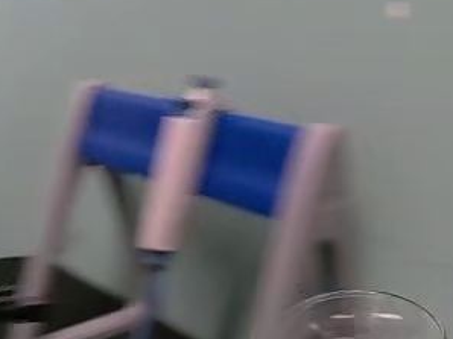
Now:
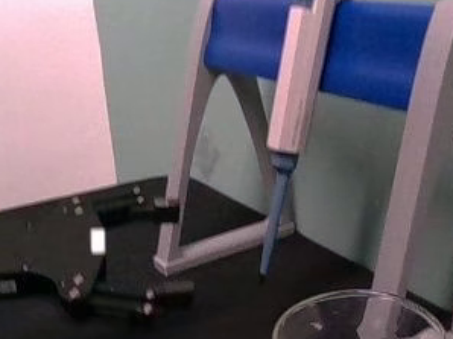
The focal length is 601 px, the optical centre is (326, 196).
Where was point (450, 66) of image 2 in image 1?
[320, 182]
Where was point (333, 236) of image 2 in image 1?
[196, 325]
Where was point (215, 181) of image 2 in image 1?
[73, 265]
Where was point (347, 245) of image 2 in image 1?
[210, 334]
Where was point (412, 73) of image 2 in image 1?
[285, 185]
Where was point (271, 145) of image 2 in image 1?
[148, 243]
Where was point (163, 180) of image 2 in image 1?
[14, 262]
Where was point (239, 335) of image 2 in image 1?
out of view
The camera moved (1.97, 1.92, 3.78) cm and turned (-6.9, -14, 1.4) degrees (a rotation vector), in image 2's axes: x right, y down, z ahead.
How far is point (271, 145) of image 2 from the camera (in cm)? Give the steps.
Match in image 1: (148, 243)
Lens distortion: small
Without the rotation = (148, 243) rotated by (6.9, 14, -1.4) degrees = (300, 172)
Disparity in x = 300 − 271 = 29 px
Pixels from centre = 300 − 326 = -26 px
Depth = (focal length × move right − pixels from centre × move ahead) ÷ disparity = (601 × 1.97 − (-26) × 3.78) ÷ 29 = (1183.97 − (-98.28)) ÷ 29 = 1282.25 ÷ 29 = 44.2 cm
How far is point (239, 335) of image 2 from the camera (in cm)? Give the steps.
Match in image 1: out of view, so can't triangulate
Depth by eye ≈ 50.4 cm
